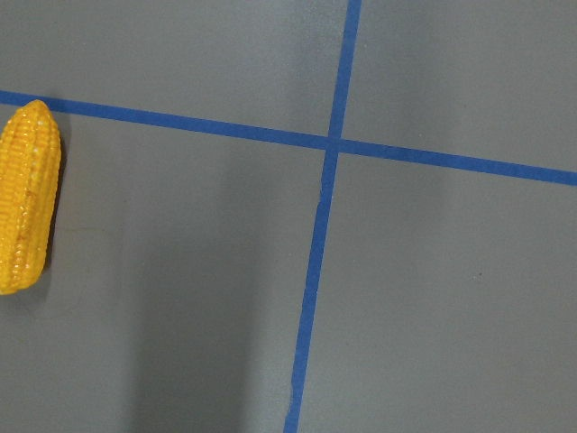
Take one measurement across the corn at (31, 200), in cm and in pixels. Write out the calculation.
Actual size ≈ 13.0 cm
Edge pixels: (31, 102), (31, 285)
Size in the image = 285 − 102 = 183 px
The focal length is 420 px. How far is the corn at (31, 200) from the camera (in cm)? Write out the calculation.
Depth = focal length × actual size / size in the image = 420 × 13.0 / 183 = 29.8 cm
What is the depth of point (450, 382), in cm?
31.5
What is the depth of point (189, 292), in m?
0.319
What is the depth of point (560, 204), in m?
0.317
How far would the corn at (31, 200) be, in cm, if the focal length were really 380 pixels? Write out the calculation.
Depth = focal length × actual size / size in the image = 380 × 13.0 / 183 = 27.0 cm
